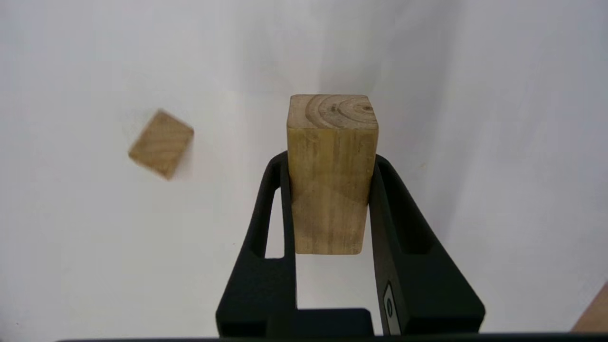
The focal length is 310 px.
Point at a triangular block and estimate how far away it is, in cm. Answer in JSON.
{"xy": [161, 144], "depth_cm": 18.9}
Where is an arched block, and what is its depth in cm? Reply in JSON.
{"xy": [332, 176], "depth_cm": 10.9}
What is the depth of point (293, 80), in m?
0.176
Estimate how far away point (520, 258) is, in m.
0.233
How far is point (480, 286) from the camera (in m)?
0.252
